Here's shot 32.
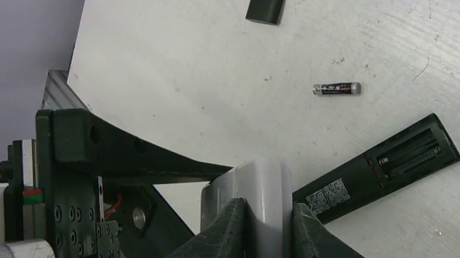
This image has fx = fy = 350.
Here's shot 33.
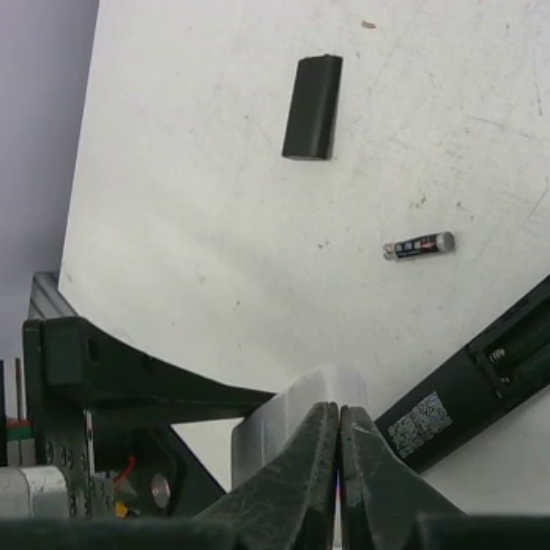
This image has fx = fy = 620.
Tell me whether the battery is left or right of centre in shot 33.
right

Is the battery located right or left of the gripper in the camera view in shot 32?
right

